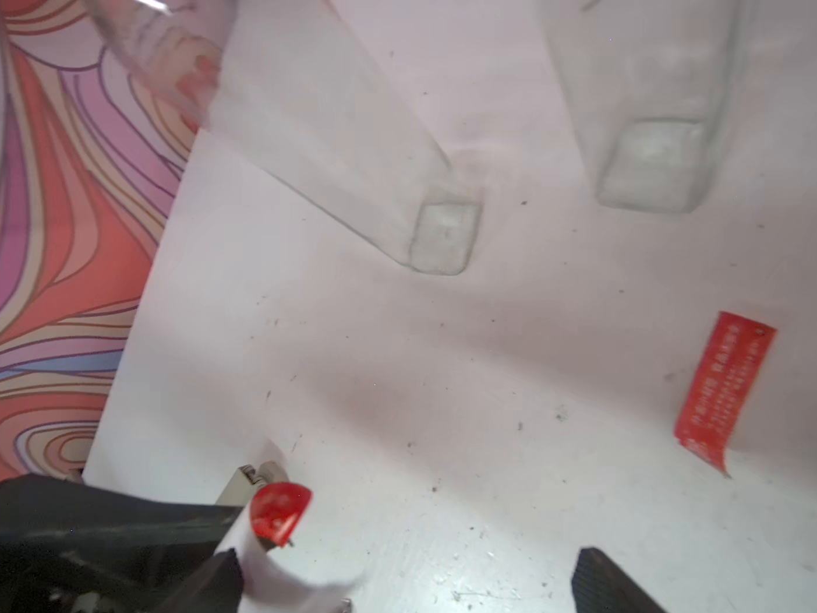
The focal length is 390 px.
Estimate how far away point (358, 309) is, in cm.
31.6
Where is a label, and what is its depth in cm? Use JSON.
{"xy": [741, 338], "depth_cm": 17.6}
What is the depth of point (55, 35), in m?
0.453
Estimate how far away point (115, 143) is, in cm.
51.9
